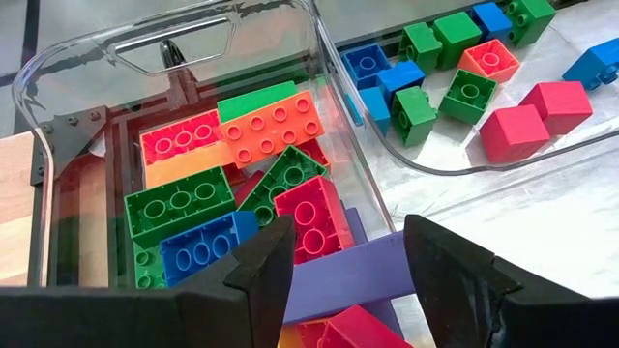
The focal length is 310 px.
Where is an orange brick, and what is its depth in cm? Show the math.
Position in the image: (282, 125)
Opposite edges: (229, 147), (316, 112)
Span in the image = sqrt((316 - 229)^2 + (147 - 112)^2) = 94 px
Real span: about 6.3 cm
Depth = focal length * real span / span in the image = 310 * 6.3 / 94 = 20.8 cm
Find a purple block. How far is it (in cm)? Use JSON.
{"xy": [360, 275], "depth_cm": 13.1}
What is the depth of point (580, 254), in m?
0.214
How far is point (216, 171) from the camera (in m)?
0.217
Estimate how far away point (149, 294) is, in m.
0.036
